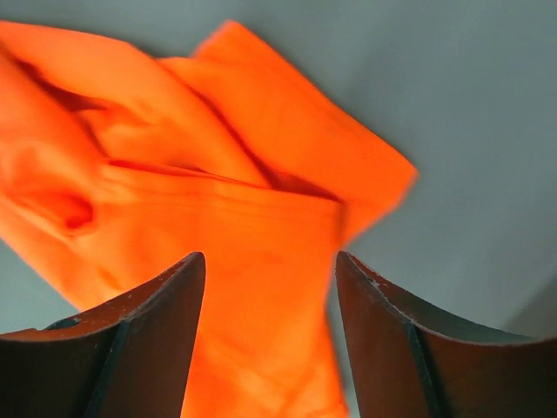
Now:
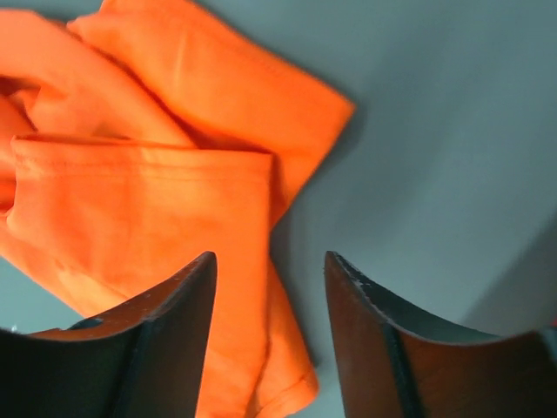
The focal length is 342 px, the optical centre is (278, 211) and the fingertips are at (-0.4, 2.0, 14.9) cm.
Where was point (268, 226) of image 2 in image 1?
[328, 267]
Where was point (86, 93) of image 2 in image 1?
[170, 125]
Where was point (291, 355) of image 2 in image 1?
[329, 380]
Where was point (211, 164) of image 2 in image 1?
[284, 204]
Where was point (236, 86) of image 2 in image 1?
[315, 139]
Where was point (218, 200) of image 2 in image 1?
[284, 238]
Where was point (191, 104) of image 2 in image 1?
[269, 147]
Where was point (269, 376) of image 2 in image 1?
[303, 399]
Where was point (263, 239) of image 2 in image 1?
[322, 278]
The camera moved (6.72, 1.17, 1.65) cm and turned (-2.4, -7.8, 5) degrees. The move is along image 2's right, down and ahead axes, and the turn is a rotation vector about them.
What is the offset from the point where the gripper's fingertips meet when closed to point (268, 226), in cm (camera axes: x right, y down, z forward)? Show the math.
Match in image 1: (328, 267)
Lens distortion: small
Without the rotation = (328, 267) rotated by (2.4, 7.8, -5) degrees = (381, 247)
Shift in x = 381 - 268 = 113 px
Pixels from centre = 381 - 278 = 103 px
Depth = (focal length * move right - pixels from centre * move ahead) / shift = (342 * 6.72 - 103 * 1.65) / 113 = (2298.24 - 169.95) / 113 = 2128.29 / 113 = 18.8 cm
Right of the camera = (x - centre x) * depth / focal length = (268 - 278) * 18.8 / 342 = -0.5 cm
Down from the camera = (y - centre y) * depth / focal length = (226 - 211) * 18.8 / 342 = 0.8 cm
From the fingertips = (right, down, depth) - fingertips = (-0.5, 0.8, 18.8) - (-0.4, 2.0, 14.9) = (-0.1, -1.2, 3.9) cm
Between the fingers? no
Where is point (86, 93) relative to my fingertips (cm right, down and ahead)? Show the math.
Match in image 1: (170, 125)
Lens distortion: small
Without the rotation = (170, 125) rotated by (2.4, 7.8, -5) degrees = (211, 120)
Shift in x = 211 - 86 = 125 px
Pixels from centre = 211 - 278 = -67 px
Depth = (focal length * move right - pixels from centre * move ahead) / shift = (342 * 6.72 - (-67) * 1.65) / 125 = (2298.24 - (-110.55)) / 125 = 2408.79 / 125 = 19.3 cm
Right of the camera: about -11.0 cm
Down from the camera: about -6.8 cm
From the fingertips = (right, down, depth) - fingertips = (-11.0, -6.8, 19.3) - (-0.4, 2.0, 14.9) = (-10.6, -8.8, 4.4) cm
Between the fingers? no
